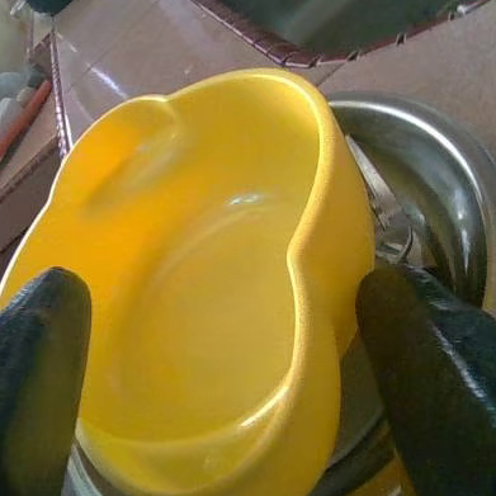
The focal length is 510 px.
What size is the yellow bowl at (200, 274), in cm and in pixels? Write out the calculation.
True size ≈ 10.6 cm
Edge pixels: (122, 490), (276, 70)
Size in pixels = √((276 - 122)² + (490 - 70)²) = 447 px
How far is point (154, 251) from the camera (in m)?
0.183
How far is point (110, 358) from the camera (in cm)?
16.2
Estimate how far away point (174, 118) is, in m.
0.161
